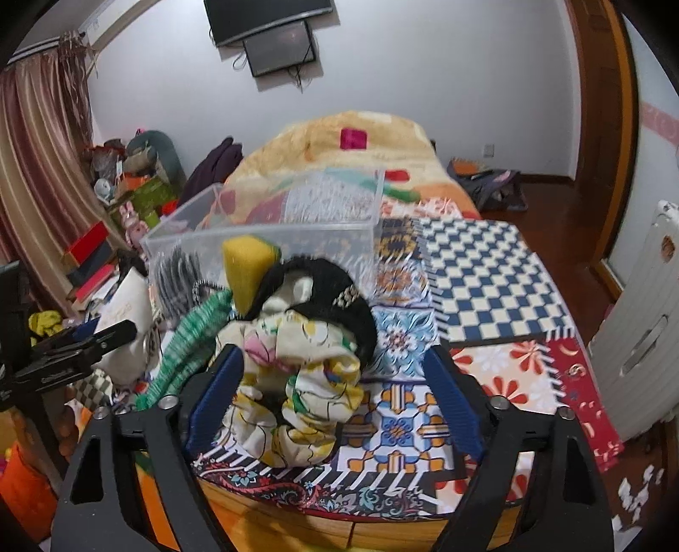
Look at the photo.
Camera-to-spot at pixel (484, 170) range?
Around 119.4 centimeters.
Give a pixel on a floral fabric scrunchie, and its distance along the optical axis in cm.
(297, 382), 12.1 centimeters
